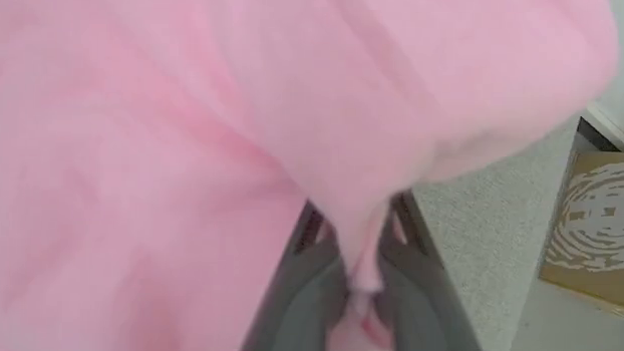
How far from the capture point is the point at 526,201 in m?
0.296

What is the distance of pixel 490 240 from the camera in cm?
28.1

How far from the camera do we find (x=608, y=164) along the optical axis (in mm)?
666

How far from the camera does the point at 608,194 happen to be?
0.649 m

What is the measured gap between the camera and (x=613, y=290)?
1.958 feet

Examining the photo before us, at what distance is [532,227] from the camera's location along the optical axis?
29.8 cm

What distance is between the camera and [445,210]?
265mm

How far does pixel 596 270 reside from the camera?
0.622 m
